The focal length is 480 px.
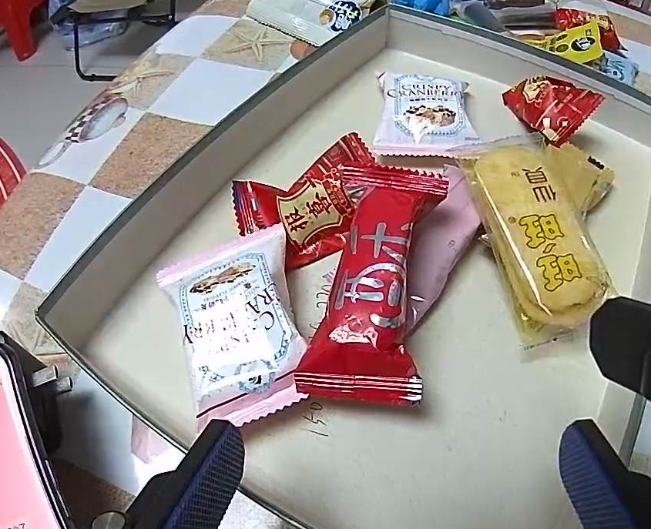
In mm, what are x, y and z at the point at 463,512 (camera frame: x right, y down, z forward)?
(44, 83, 138)

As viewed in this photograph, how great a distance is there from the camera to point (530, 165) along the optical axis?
0.602ft

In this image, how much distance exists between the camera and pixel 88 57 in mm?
1497

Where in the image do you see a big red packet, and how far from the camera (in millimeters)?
(370, 287), 149 millimeters

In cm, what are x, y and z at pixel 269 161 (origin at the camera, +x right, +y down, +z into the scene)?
(-3.0, -5.4, 24.3)

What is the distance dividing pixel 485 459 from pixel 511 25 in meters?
0.346

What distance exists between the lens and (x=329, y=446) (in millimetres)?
155

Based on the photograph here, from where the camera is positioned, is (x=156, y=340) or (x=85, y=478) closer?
(x=85, y=478)

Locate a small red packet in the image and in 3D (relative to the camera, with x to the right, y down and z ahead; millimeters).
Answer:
(547, 104), at (115, -89, 223)

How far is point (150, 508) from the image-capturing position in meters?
0.077

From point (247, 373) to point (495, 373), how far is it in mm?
91

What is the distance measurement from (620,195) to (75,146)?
32.0 cm

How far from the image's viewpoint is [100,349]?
0.612ft

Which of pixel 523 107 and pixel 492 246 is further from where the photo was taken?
pixel 523 107

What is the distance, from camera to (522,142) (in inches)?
9.40

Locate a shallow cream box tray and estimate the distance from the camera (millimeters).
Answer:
[458, 469], 147 millimeters

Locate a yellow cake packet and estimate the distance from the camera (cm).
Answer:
(547,246), 16.7 cm

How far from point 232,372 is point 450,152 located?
0.147 metres

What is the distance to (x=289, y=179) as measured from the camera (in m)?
0.234

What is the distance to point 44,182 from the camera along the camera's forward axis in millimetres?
244

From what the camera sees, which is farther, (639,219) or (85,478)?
(639,219)
